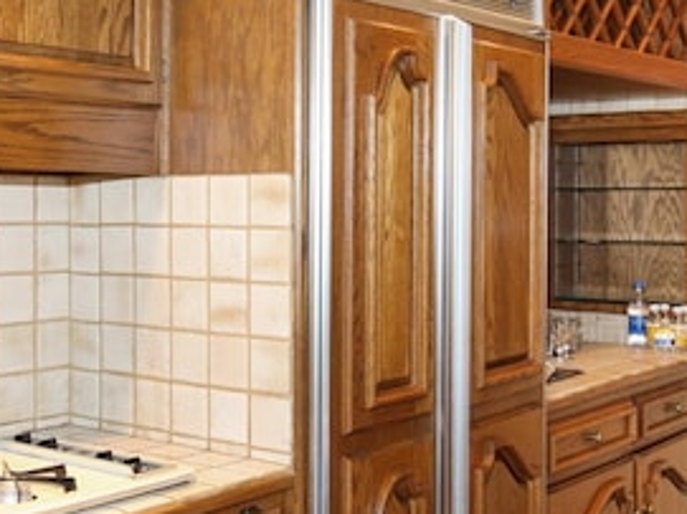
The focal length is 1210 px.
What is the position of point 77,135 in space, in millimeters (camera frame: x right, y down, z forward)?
(-474, -216, 2149)

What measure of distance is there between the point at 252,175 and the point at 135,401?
0.55 m

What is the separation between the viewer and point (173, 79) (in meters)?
2.32

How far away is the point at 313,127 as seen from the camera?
217cm

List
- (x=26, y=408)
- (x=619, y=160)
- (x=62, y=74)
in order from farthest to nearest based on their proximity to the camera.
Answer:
(x=619, y=160) > (x=26, y=408) > (x=62, y=74)

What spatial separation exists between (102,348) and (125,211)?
0.29 metres

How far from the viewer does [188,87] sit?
90.8 inches

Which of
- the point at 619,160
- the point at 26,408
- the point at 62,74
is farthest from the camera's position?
the point at 619,160

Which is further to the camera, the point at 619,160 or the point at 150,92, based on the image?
the point at 619,160

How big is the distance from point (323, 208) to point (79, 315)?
2.18ft

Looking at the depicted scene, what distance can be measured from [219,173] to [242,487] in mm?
596

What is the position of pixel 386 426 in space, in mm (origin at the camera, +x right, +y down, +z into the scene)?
(83, 330, 2346)

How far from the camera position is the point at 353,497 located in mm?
2252

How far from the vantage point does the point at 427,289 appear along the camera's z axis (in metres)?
2.44

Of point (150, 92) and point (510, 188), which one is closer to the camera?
point (150, 92)

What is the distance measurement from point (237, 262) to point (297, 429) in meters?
0.33

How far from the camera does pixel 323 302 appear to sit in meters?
2.18

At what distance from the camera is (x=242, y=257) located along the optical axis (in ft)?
7.32

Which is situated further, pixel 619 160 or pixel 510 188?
pixel 619 160

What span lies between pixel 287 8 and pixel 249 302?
0.52 meters

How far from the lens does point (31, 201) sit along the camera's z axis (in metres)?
2.48

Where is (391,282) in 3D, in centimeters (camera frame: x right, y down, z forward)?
(9, 5, 235)

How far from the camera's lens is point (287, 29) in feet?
7.08
